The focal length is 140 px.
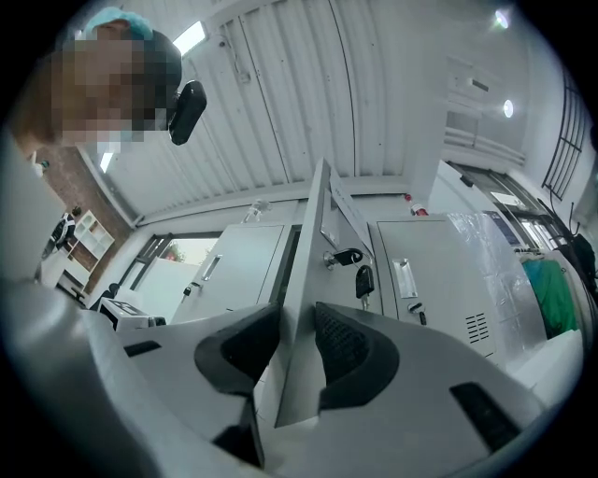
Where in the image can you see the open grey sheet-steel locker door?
(312, 224)

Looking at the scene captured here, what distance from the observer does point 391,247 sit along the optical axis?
1.135 feet

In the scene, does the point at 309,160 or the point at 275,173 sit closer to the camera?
the point at 309,160

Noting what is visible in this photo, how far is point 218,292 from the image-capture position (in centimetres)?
36.9

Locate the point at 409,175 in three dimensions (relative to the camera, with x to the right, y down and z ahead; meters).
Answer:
(1.029, -0.576, 1.057)

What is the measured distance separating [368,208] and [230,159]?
5.118 feet

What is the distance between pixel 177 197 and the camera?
196.4cm

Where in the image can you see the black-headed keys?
(363, 279)

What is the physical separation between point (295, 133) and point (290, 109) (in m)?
0.216

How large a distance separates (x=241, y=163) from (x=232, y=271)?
1454 millimetres

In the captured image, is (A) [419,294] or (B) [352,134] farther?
(B) [352,134]

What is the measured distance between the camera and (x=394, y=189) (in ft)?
3.791

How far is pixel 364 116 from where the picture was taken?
2.994 ft

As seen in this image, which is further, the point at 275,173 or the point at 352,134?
the point at 275,173

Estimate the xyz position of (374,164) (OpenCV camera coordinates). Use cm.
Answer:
(73.6, -70.8, 120.4)

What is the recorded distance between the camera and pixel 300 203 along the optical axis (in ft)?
4.708

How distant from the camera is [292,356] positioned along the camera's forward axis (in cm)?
9.2

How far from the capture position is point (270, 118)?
3.431 feet

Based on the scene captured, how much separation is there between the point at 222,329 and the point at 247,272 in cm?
36.3
